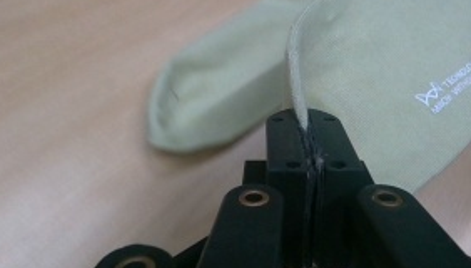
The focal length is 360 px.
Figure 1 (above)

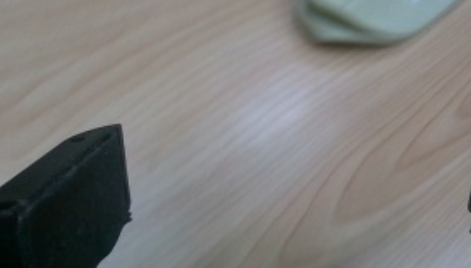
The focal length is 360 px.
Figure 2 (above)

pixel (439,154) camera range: 15.7 centimetres.
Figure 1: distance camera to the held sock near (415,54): 12.5 centimetres.
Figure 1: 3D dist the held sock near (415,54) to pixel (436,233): 8.5 centimetres.
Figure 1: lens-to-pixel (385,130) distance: 10.7 centimetres.
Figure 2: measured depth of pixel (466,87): 18.1 centimetres.
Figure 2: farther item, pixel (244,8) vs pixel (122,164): Pixel (244,8).
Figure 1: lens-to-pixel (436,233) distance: 6.0 centimetres.
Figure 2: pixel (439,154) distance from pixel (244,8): 12.7 centimetres.
